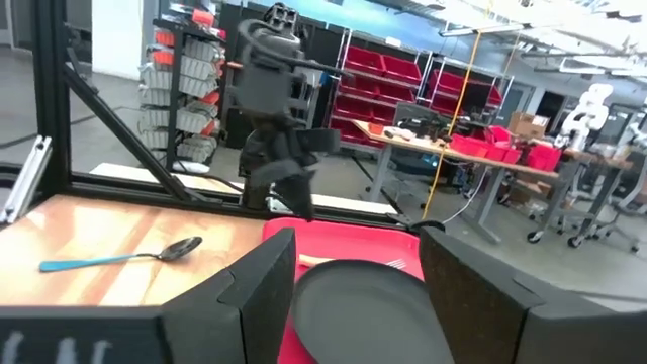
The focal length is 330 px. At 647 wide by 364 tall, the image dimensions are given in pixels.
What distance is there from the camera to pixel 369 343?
40.4 cm

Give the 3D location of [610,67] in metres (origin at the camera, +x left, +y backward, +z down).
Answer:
(-3.934, -4.446, -1.590)

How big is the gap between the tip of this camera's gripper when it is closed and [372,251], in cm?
54.0

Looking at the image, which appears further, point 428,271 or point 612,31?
point 612,31

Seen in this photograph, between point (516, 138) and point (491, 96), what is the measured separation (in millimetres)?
1279

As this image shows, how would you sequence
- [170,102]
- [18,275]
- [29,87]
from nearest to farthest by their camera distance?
[18,275] → [170,102] → [29,87]

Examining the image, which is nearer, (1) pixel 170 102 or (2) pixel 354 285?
(2) pixel 354 285

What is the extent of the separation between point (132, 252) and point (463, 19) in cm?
486.9

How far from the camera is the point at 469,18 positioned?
421.5 cm

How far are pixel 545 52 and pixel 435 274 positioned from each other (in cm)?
580.2

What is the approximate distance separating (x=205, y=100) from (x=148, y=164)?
7.081 ft

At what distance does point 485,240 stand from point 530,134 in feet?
3.88

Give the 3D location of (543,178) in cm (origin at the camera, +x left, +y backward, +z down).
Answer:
(-181.4, -267.8, -3.6)

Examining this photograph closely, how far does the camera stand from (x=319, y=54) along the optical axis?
3.56 metres

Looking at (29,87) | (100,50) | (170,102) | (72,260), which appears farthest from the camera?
(100,50)

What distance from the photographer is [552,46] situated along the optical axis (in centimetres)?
454.9

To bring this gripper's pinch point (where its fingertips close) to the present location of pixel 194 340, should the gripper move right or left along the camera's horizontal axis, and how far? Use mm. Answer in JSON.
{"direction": "left", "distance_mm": 27}

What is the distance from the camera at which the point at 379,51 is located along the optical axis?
3664 millimetres

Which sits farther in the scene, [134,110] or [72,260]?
[134,110]

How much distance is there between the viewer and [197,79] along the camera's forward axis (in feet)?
7.38

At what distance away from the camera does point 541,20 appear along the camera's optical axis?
3895mm

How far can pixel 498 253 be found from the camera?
2578mm

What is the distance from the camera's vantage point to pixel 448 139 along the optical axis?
247.6 cm

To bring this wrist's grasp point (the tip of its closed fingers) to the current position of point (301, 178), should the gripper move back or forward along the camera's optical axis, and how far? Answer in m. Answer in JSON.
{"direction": "forward", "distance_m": 0.344}

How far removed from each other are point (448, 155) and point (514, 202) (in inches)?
80.05

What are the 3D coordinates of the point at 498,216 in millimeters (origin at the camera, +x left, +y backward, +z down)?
(-1847, -3431, 360)

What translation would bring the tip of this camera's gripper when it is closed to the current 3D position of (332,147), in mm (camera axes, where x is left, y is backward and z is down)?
(0, -340, -68)
